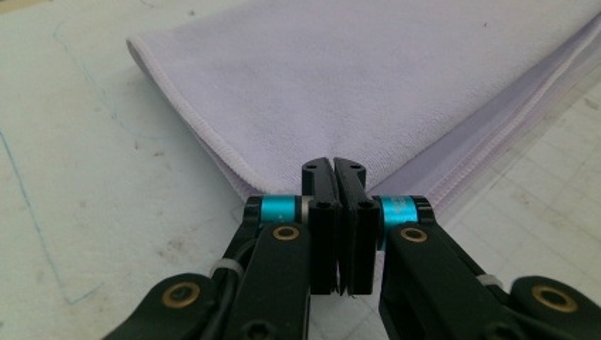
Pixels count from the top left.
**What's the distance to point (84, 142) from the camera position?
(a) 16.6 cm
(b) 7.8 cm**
a

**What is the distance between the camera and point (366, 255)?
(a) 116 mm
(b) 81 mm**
b

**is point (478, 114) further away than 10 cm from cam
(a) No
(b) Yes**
b

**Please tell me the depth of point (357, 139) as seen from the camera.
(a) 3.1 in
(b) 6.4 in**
b

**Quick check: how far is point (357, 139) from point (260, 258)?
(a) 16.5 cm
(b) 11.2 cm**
b

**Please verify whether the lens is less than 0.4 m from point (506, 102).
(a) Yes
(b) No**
a

